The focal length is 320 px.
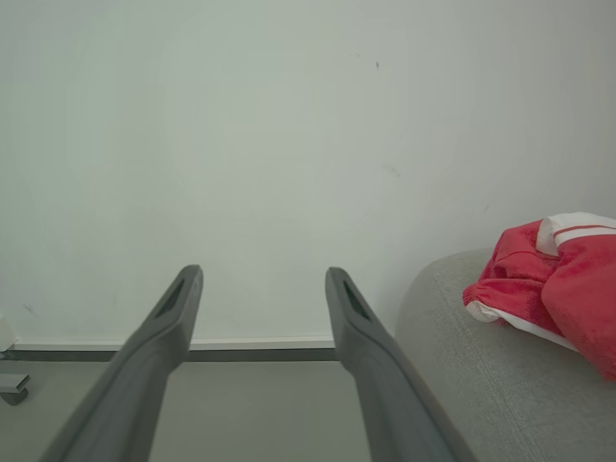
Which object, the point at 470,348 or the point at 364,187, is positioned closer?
the point at 470,348

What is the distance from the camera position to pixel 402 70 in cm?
50.1

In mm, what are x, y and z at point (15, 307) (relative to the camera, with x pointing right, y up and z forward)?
(-765, -197, 701)

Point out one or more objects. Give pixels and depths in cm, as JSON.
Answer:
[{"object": "seat", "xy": [474, 371], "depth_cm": 30.3}]

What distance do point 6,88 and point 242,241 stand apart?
1.696 feet

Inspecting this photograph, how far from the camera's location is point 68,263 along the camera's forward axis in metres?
0.644

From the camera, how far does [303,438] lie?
553 mm

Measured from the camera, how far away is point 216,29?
0.481 m

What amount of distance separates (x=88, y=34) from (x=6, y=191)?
1.252ft

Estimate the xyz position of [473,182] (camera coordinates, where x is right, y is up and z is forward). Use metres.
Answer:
(0.272, 0.079, 0.561)

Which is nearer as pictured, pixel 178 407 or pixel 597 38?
pixel 597 38

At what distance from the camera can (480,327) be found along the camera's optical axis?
333 mm

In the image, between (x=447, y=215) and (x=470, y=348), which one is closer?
(x=470, y=348)

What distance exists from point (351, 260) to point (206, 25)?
464mm

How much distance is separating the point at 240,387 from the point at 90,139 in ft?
1.952

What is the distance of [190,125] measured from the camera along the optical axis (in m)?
0.533

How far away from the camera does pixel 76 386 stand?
0.680 m

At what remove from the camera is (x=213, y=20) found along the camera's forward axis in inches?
18.75
